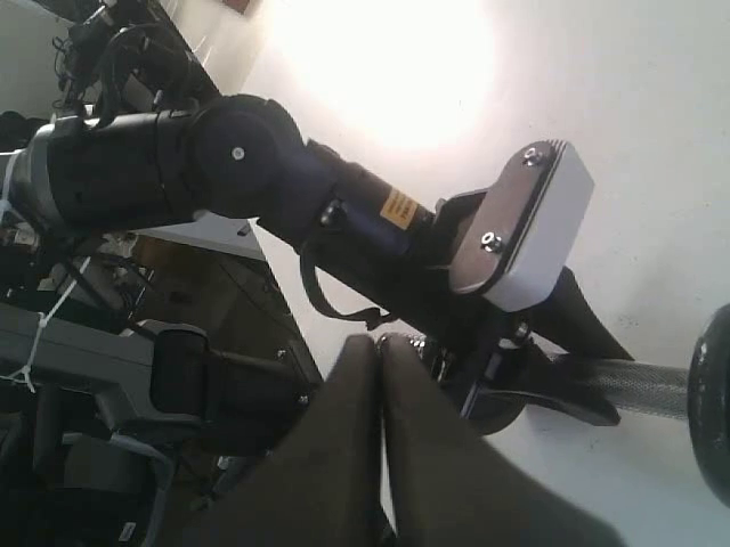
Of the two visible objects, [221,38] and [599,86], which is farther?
[221,38]

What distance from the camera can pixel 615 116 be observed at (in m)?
0.401

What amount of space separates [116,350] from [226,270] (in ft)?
8.236

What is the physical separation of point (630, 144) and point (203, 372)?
0.386m

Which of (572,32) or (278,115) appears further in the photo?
(572,32)

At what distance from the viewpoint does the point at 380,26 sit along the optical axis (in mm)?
720

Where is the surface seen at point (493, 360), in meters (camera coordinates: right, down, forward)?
(0.059, 0.050, 0.257)

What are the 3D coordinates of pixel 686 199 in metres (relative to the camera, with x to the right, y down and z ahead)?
(0.194, -0.030, 0.341)

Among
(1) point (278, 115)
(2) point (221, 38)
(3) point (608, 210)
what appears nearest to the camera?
(1) point (278, 115)

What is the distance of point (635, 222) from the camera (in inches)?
14.21

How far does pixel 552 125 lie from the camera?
0.442 metres

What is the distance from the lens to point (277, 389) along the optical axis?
54.5 centimetres

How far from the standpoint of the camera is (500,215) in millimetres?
214

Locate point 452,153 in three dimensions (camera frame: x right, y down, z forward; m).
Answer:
(0.083, -0.091, 0.523)

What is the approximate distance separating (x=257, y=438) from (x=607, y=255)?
13.79 inches

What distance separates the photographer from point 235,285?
2773 millimetres

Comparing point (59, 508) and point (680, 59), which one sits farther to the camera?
point (59, 508)

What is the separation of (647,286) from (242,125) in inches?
9.96

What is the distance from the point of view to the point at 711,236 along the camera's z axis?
323mm

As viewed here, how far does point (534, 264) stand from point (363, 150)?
1.528ft

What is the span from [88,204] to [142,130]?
1.79 inches

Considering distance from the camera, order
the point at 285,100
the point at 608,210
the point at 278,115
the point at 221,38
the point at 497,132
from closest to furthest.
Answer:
the point at 278,115 → the point at 608,210 → the point at 497,132 → the point at 285,100 → the point at 221,38

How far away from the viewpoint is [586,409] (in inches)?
9.92
